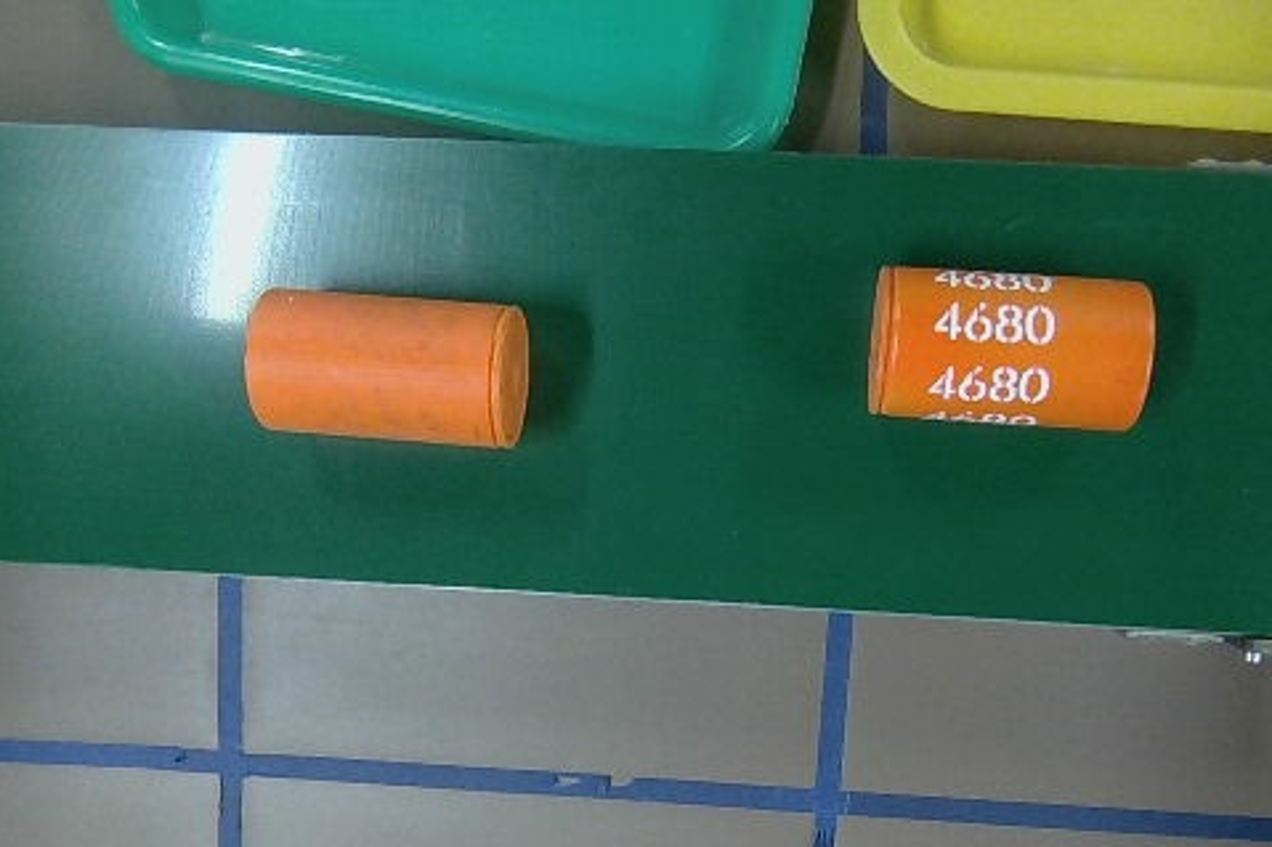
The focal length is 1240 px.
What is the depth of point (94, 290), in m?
0.418
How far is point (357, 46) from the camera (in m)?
0.468
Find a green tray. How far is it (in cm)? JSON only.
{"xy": [57, 280], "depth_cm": 41.8}
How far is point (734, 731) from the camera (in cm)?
49.6
